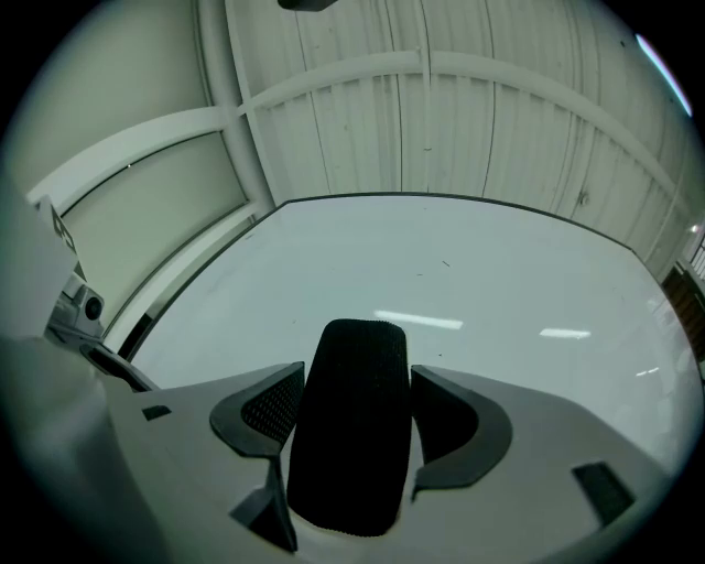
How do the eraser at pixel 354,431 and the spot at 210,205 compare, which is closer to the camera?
eraser at pixel 354,431

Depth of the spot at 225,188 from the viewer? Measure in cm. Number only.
103.2

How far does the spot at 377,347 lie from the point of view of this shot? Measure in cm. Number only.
9.7

